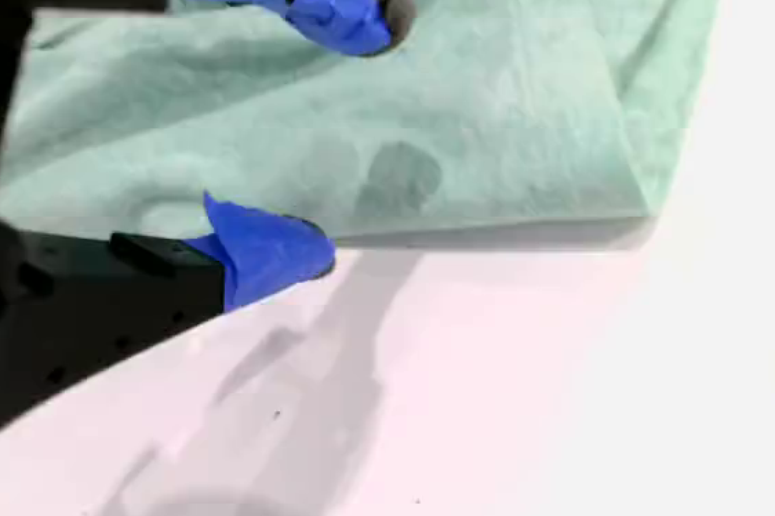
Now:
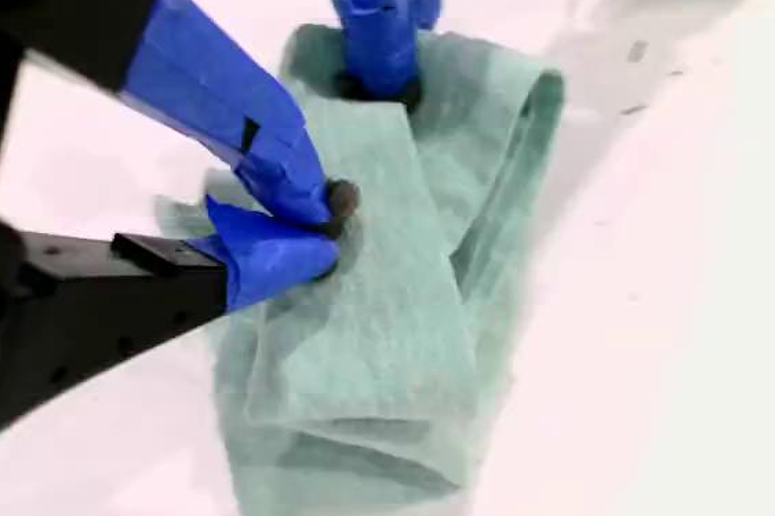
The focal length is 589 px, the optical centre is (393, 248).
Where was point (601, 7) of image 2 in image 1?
out of view
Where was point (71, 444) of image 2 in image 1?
out of view
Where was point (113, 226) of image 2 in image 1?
out of view
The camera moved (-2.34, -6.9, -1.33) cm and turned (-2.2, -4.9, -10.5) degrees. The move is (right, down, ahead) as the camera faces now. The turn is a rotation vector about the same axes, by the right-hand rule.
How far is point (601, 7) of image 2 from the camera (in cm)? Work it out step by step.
Match in image 1: out of view, so can't triangulate
Estimated depth ≈ 24.3 cm
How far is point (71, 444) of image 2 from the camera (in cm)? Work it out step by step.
Match in image 1: out of view, so can't triangulate
Estimated depth ≈ 22.4 cm
